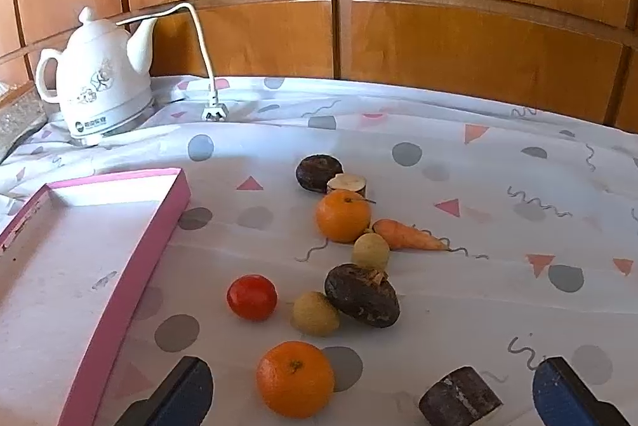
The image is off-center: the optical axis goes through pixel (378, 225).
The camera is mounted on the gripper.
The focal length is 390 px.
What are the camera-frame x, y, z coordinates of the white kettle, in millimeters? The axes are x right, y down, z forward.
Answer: (-371, -220, 412)
